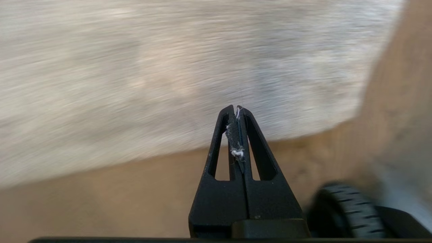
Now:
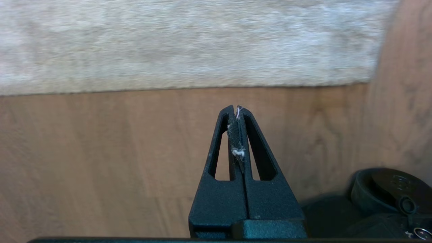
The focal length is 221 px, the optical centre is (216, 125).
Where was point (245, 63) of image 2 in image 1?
hidden
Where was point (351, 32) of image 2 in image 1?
[336, 82]
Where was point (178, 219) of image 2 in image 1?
out of view
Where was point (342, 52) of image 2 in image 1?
[325, 104]
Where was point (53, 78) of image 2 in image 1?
out of view
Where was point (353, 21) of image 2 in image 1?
[338, 70]
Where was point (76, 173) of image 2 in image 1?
out of view
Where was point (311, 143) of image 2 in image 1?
[294, 175]
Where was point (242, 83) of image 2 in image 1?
hidden
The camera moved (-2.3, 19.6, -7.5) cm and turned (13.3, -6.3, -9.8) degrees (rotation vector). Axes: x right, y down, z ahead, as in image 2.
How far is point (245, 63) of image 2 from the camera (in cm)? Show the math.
In image 1: hidden, so can't triangulate
Depth ≈ 40.3 cm
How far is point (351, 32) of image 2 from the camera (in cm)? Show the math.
In image 1: (336, 82)
Lens distortion: small
Without the rotation = (336, 82) rotated by (-13.3, 6.3, 9.8) degrees = (370, 157)
Parallax in y = 157 - 32 = 125 px
Pixels from centre = 157 - 125 = 32 px
Depth = (focal length · move down - pixels from centre · move ahead) / parallax = (221 · 19.6 - 32 · (-7.5)) / 125 = (4331.6 - (-240)) / 125 = 4571.6 / 125 = 36.6 cm
